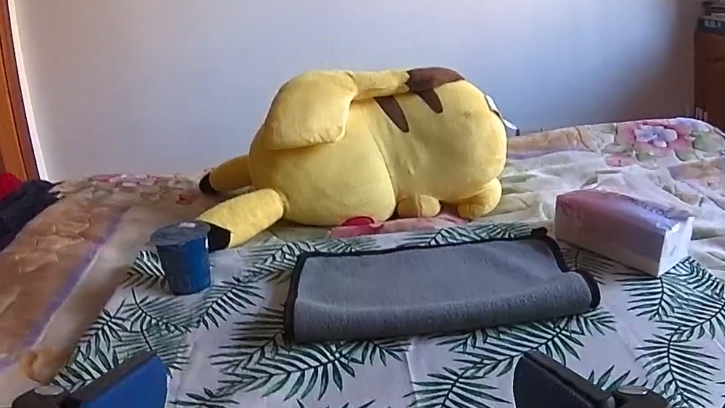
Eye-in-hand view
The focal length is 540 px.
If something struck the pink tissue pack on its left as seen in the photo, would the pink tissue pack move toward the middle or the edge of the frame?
The edge
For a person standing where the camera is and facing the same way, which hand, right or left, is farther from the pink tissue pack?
Left
